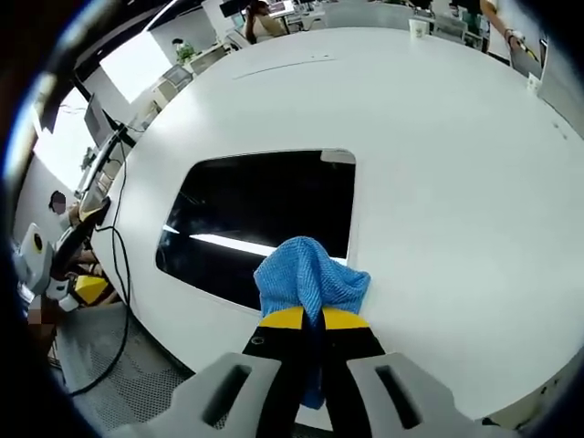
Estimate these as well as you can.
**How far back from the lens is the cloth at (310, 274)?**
10.8 centimetres

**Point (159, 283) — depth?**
17.8 centimetres

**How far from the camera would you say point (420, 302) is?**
11.6 centimetres

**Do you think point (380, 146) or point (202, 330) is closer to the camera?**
Point (202, 330)

